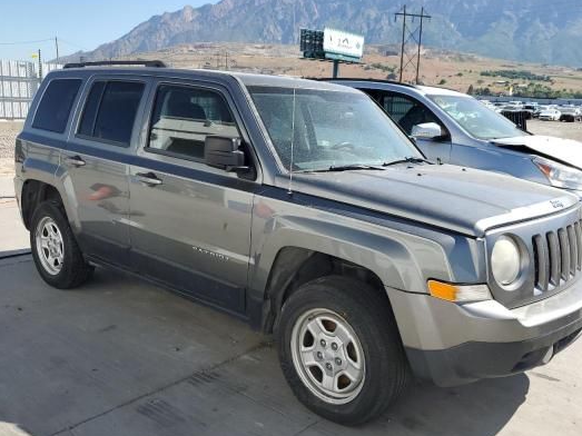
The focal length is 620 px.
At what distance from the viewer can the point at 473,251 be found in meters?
2.95

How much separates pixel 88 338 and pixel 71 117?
191cm

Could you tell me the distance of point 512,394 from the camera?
3.89 metres

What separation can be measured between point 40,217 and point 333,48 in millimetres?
43268

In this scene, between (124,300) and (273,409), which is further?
(124,300)

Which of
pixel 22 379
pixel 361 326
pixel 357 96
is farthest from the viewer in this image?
pixel 357 96

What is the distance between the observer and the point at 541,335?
3080 millimetres

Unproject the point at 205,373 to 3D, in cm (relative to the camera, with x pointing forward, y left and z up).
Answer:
(407, 56, -102)

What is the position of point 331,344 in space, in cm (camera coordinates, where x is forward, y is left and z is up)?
(342, -22, -70)

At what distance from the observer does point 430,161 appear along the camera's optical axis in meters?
4.53

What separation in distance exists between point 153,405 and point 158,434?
323 millimetres

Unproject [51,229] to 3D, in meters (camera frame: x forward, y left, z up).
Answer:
(5.54, 2.10, -0.10)

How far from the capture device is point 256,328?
3.87 m

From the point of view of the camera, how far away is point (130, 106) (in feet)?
15.6

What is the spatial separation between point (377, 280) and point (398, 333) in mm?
336

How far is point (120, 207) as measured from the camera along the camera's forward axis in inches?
185

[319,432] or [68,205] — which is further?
[68,205]

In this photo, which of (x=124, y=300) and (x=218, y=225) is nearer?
(x=218, y=225)

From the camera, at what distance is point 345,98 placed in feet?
15.4

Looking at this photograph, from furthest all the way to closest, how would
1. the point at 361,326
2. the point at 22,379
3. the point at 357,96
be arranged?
the point at 357,96
the point at 22,379
the point at 361,326

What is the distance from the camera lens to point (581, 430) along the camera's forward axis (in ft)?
11.4

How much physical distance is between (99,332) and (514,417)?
2.99 meters

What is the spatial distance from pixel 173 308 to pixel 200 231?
1.37m
